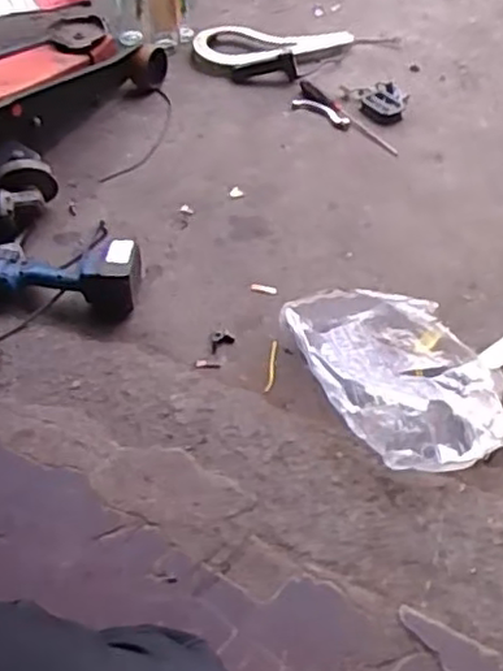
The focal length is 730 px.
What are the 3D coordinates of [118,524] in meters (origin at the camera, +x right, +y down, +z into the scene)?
(-0.158, 0.225, 0.863)

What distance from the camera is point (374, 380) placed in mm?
1086

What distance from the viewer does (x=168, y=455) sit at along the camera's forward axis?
3.077 feet

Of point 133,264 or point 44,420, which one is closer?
point 44,420

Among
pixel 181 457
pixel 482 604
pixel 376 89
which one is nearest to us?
pixel 482 604

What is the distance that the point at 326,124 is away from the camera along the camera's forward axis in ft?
5.057

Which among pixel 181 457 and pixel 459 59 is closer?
pixel 181 457

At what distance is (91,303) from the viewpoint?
1.147 metres

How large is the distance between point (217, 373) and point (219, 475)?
0.202m

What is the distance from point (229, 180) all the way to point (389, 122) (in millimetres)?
405

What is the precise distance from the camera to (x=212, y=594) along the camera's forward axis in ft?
2.685

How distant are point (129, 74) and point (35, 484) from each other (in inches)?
39.05

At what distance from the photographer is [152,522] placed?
86.8 cm

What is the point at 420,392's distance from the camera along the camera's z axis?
40.30 inches

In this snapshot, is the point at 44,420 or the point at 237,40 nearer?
the point at 44,420

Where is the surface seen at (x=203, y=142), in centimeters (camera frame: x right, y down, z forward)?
(-9.8, -39.0, 149.6)

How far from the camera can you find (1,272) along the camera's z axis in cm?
112.3

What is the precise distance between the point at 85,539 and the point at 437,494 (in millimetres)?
441

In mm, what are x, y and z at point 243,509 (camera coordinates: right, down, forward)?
(-10, 212, 890)

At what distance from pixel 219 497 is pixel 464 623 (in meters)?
0.314

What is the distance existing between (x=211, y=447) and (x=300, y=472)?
12.1 centimetres

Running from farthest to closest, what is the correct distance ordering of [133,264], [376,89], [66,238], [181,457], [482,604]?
[376,89], [66,238], [133,264], [181,457], [482,604]

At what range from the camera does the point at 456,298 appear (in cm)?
121.2
